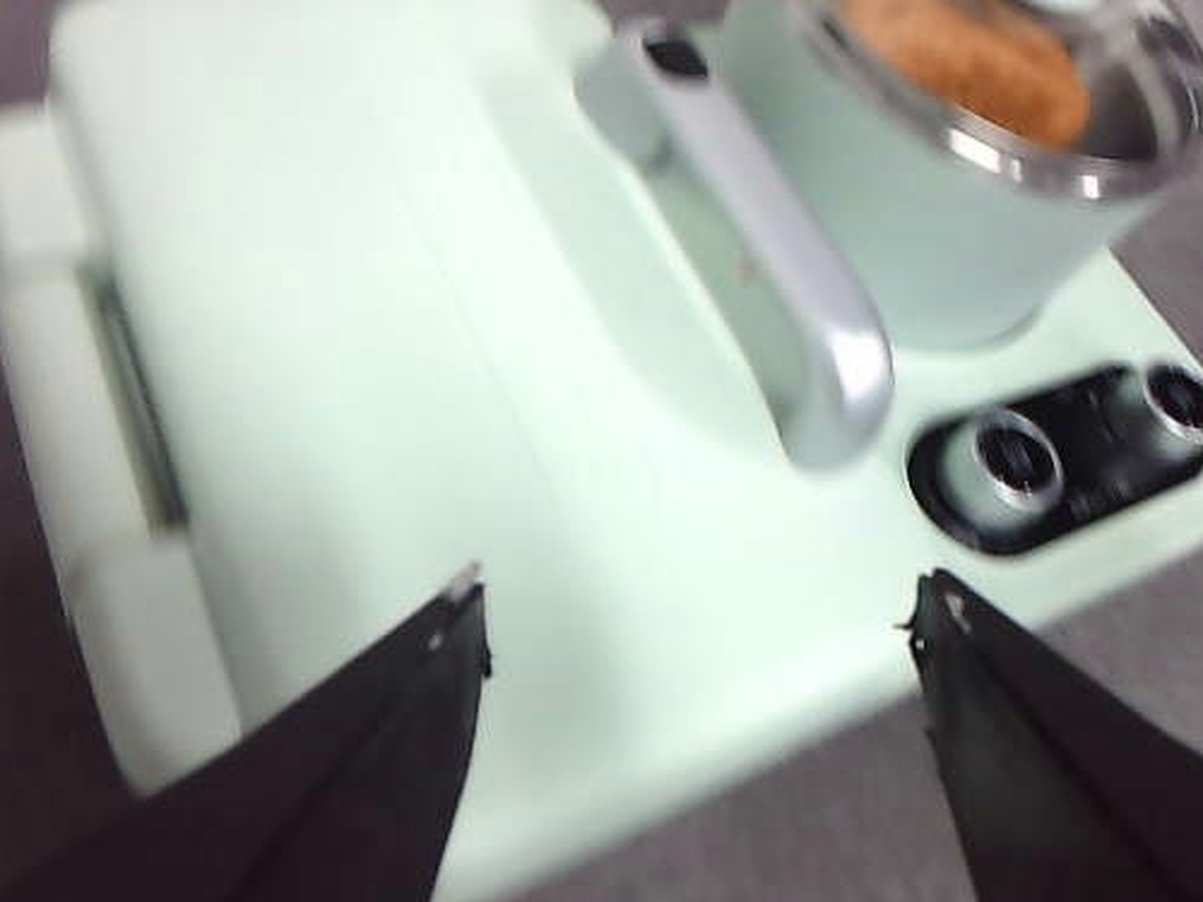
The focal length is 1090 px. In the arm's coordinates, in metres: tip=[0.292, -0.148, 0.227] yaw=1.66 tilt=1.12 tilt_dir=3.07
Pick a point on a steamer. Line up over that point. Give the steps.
Steamer: pixel (879, 191)
Going straight down, the gripper lands: below the image
Gap right in the image ≈ 0.076 m
Gap up in the image ≈ 0.186 m
Image right, in the arm's axes = (cos(yaw), sin(yaw)) = (cos(1.66), sin(1.66)) = (-0.089, 0.996)
Image up, in the arm's axes = (-sin(yaw), cos(yaw)) = (-0.996, -0.089)
Move = gap right * image right + gap up * image up = 0.076 * (-0.089, 0.996) + 0.186 * (-0.996, -0.089) = (-0.192, 0.059) m
Target = tip + move = (0.292, -0.148) + (-0.192, 0.059) = (0.100, -0.089) m
Length of the move = sqrt((-0.192)^2 + 0.059^2) = 0.201 m
Lined up already (within 0.02 m)? 0.201 >= 0.02, so no
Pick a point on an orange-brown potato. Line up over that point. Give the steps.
Orange-brown potato: pixel (963, 56)
Going straight down, the gripper lands: below the image
Gap right in the image ≈ 0.100 m
Gap up in the image ≈ 0.234 m
Image right, in the arm's axes = (cos(yaw), sin(yaw)) = (cos(1.66), sin(1.66)) = (-0.089, 0.996)
Image up, in the arm's axes = (-sin(yaw), cos(yaw)) = (-0.996, -0.089)
Move = gap right * image right + gap up * image up = 0.100 * (-0.089, 0.996) + 0.234 * (-0.996, -0.089) = (-0.242, 0.079) m
Target = tip + move = (0.292, -0.148) + (-0.242, 0.079) = (0.050, -0.069) m
Length of the move = sqrt((-0.242)^2 + 0.079^2) = 0.255 m
Lined up already (within 0.02 m)? 0.255 >= 0.02, so no
